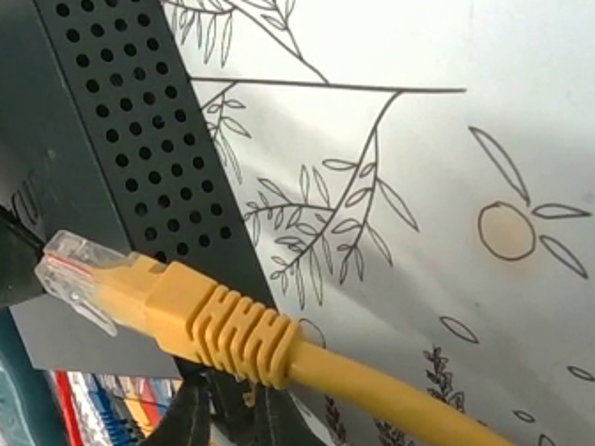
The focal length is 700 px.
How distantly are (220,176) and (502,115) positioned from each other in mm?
69

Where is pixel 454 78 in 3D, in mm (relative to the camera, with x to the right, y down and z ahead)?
(19, -18, 90)

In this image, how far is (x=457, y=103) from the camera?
91 mm

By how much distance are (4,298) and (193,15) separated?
0.101m

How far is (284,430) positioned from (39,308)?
0.140 meters

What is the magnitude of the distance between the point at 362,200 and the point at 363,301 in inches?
0.74

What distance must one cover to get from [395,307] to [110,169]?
0.061m

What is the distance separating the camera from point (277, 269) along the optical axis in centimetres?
13.9

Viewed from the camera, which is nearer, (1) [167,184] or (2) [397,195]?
(2) [397,195]

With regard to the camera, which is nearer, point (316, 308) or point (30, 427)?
point (316, 308)

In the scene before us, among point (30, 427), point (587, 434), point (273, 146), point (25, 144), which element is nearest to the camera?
point (587, 434)

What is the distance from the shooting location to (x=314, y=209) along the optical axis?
0.403 ft

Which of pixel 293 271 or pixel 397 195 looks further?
pixel 293 271

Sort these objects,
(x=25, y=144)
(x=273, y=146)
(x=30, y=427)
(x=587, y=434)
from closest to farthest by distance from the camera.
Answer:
1. (x=587, y=434)
2. (x=273, y=146)
3. (x=25, y=144)
4. (x=30, y=427)

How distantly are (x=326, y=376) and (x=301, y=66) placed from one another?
0.049m

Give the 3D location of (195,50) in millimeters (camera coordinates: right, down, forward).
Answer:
(-20, -33, 137)

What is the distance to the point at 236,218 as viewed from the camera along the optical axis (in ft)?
0.468

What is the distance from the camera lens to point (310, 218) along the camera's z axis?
125 mm

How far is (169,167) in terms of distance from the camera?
0.454ft

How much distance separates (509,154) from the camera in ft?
0.285

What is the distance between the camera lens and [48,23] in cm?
13.3

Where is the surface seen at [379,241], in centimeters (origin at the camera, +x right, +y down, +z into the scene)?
(1.3, 0.3, 11.1)

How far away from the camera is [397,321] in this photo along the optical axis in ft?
0.374
